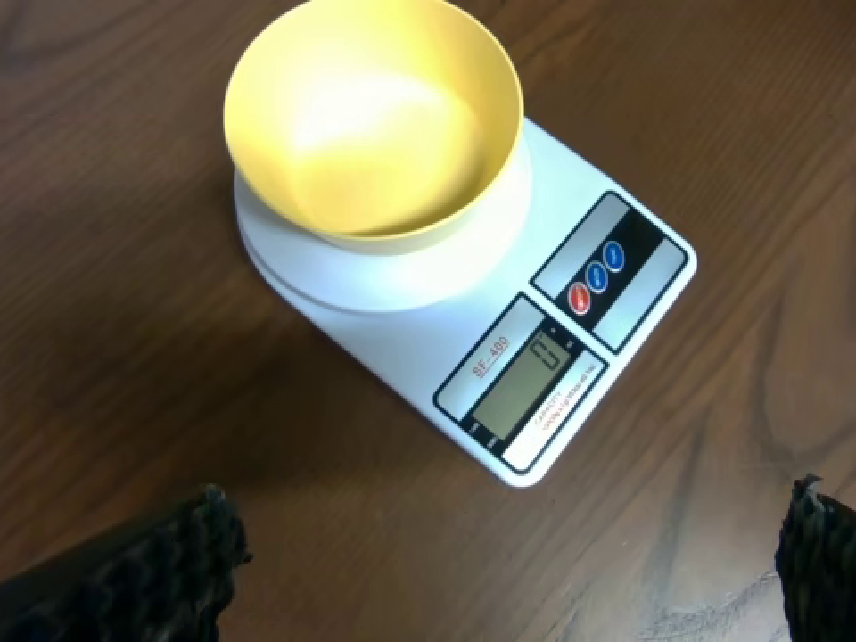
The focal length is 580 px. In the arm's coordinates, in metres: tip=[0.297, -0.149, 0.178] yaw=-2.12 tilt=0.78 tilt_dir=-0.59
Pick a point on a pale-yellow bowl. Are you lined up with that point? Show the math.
Pale-yellow bowl: at (373, 125)
Spot straight below the gripper: (495, 521)
Gap right in the picture: about -0.063 m
Gap up in the picture: about 0.180 m
Picture right, in the arm's axes = (cos(yaw), sin(yaw)) = (cos(-2.12), sin(-2.12)) = (-0.522, -0.853)
Picture up, in the arm's axes = (-sin(yaw), cos(yaw)) = (0.853, -0.522)
Move = gap right * picture right + gap up * picture up = -0.063 * (-0.522, -0.853) + 0.180 * (0.853, -0.522) = (0.186, -0.040) m
Target = tip + move = (0.297, -0.149) + (0.186, -0.040) = (0.483, -0.189) m
Distance to move = sqrt(0.186^2 + (-0.040)^2) = 0.190 m
Lined up (within 0.02 m)? 0.190 >= 0.02, so no
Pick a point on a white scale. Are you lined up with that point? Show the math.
White scale: at (601, 268)
Spot straight below the gripper: (495, 521)
Gap right in the picture: about 0.051 m
Gap up in the picture: about 0.120 m
Picture right, in the arm's axes = (cos(yaw), sin(yaw)) = (cos(-2.12), sin(-2.12)) = (-0.522, -0.853)
Picture up, in the arm's axes = (-sin(yaw), cos(yaw)) = (0.853, -0.522)
Move = gap right * picture right + gap up * picture up = 0.051 * (-0.522, -0.853) + 0.120 * (0.853, -0.522) = (0.076, -0.106) m
Target = tip + move = (0.297, -0.149) + (0.076, -0.106) = (0.373, -0.255) m
Distance to move = sqrt(0.076^2 + (-0.106)^2) = 0.130 m
Lined up (within 0.02 m)? 0.130 >= 0.02, so no
